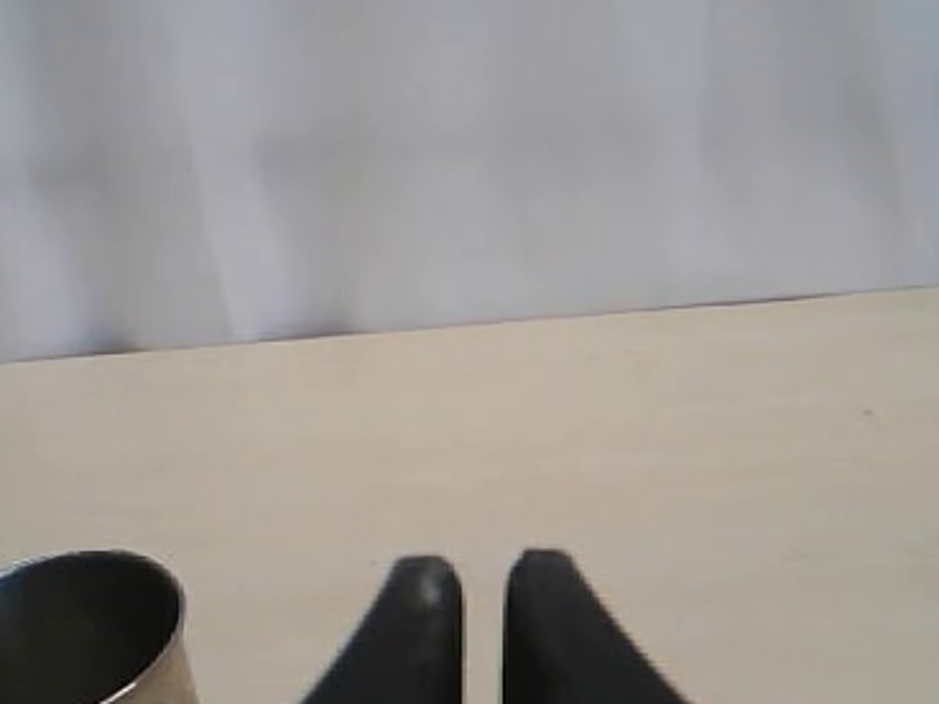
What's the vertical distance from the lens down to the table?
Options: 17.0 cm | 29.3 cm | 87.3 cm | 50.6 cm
29.3 cm

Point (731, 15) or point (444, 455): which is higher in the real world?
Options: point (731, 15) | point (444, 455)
point (731, 15)

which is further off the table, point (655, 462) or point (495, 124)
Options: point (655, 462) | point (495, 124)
point (495, 124)

